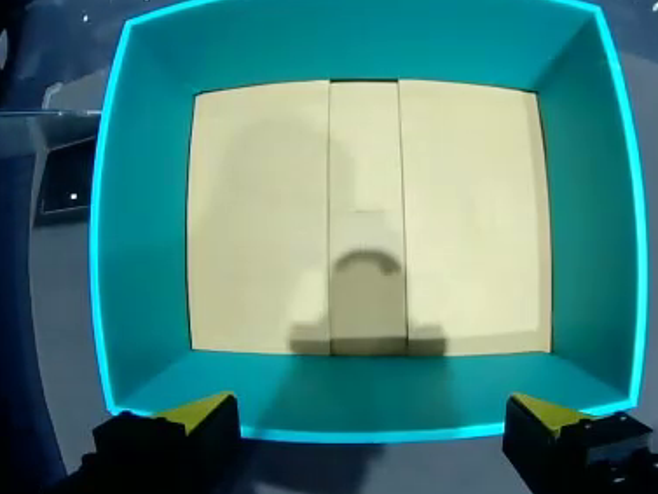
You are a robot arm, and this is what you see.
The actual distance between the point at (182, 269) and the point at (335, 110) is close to 8 inches.
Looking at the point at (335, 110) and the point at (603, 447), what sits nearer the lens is the point at (603, 447).
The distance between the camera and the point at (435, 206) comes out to 13 inches.
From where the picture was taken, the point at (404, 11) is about 9 inches away.
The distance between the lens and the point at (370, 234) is 13 inches.
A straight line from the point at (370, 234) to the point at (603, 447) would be 11 inches long.
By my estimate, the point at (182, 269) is 14 inches from the camera.
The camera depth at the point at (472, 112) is 13 inches.
